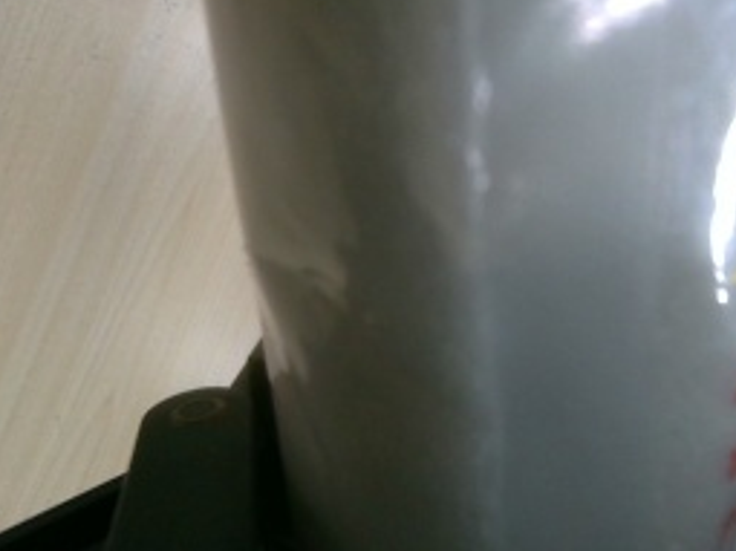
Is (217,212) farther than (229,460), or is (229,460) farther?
(217,212)

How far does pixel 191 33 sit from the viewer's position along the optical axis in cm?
23.5

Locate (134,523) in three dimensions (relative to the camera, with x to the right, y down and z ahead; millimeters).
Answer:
(-20, 22, 60)

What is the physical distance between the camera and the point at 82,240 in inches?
9.53

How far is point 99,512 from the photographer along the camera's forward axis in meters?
0.074

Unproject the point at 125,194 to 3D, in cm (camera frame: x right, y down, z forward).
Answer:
(-8.9, -3.1, 25.0)

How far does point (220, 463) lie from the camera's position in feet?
0.218

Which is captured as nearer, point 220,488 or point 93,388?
point 220,488

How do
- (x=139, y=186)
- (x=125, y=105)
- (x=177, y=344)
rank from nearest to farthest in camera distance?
(x=125, y=105), (x=139, y=186), (x=177, y=344)

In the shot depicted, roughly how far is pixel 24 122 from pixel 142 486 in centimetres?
16.3

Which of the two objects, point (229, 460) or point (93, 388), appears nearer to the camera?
point (229, 460)

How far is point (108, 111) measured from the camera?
220 mm

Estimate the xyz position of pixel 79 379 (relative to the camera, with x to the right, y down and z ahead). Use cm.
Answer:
(-11.8, 4.3, 28.3)

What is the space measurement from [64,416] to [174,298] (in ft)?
0.224

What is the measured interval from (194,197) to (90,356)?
7.9 cm

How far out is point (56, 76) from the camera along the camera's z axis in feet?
0.640

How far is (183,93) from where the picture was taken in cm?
24.8

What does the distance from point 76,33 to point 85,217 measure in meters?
0.068

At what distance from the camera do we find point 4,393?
24.7cm

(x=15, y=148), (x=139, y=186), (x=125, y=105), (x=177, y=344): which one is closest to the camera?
(x=15, y=148)

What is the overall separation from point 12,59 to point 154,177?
82mm

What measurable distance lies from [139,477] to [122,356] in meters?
0.258

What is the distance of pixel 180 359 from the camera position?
36.0 centimetres
